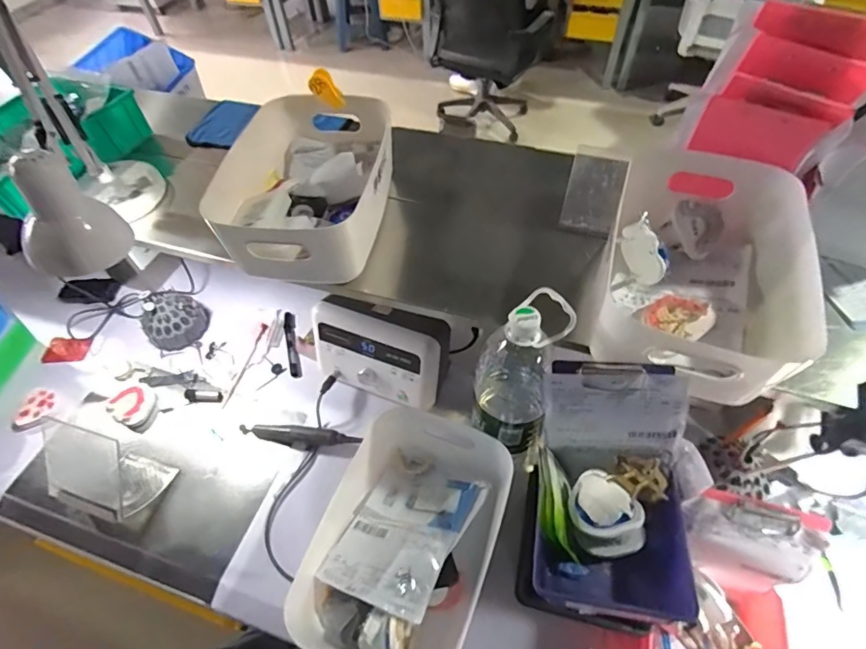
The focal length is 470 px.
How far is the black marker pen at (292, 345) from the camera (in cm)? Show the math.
Opposite edges: (287, 311), (296, 378)
Physical size parallel to the image plane ≈ 12.6 cm
Size in pixels = √((296 - 287)² + (378 - 311)²) = 68 px
Distance from the camera = focal length × physical size / size in pixels = 470 × 12.6 / 68 = 87.1 cm
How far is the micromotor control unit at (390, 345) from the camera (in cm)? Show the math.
Opposite edges: (313, 337), (448, 368)
Physical size parallel to the image plane ≈ 22.8 cm
Size in pixels = √((448 - 313)² + (368 - 337)²) = 139 px
Distance from the camera = focal length × physical size / size in pixels = 470 × 22.8 / 139 = 77.1 cm
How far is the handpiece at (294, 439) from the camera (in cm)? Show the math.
Opposite edges: (255, 436), (361, 438)
Physical size parallel to the image plane ≈ 17.2 cm
Size in pixels = √((361 - 255)² + (438 - 436)²) = 106 px
Distance from the camera = focal length × physical size / size in pixels = 470 × 17.2 / 106 = 76.3 cm
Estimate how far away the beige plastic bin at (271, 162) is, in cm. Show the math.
Opposite edges: (199, 201), (388, 201)
Physical size parallel to the image plane ≈ 27.4 cm
Size in pixels = 388 - 199 = 189 px
Distance from the camera = focal length × physical size / size in pixels = 470 × 27.4 / 189 = 68.1 cm
